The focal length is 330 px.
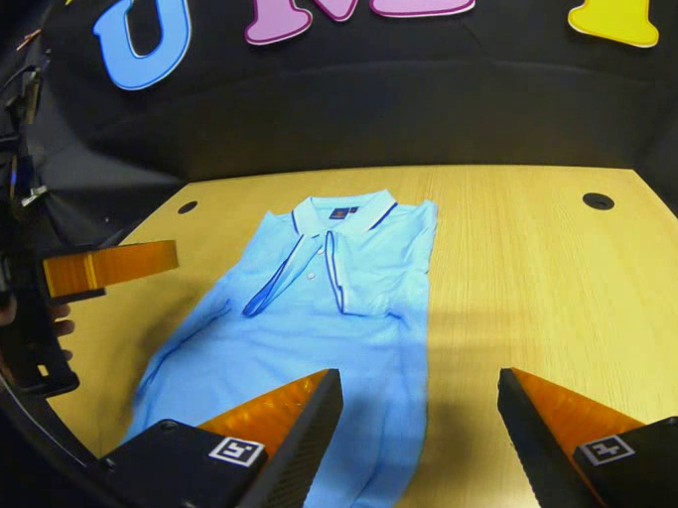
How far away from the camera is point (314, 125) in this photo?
0.546 metres

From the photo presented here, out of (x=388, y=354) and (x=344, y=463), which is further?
(x=388, y=354)

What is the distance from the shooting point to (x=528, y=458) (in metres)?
0.076

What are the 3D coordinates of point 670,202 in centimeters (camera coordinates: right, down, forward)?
(62.6, -10.4, 35.3)

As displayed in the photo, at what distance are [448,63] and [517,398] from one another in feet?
1.576

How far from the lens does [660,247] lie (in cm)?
25.2

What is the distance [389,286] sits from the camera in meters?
0.341

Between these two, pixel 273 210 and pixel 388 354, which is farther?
pixel 273 210

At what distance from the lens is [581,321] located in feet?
0.756

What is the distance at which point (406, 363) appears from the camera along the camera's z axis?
0.845 feet

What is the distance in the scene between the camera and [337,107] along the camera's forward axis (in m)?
0.497

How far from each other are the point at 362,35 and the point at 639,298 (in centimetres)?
53.6

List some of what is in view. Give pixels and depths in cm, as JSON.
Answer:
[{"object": "table", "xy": [576, 287], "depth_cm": 26.4}]

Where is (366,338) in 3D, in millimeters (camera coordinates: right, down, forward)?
(24, 93, 299)

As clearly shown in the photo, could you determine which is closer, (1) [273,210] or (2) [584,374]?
(2) [584,374]

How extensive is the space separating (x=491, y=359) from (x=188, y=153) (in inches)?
30.40

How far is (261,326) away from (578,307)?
0.341 meters

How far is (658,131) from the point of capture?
307 mm
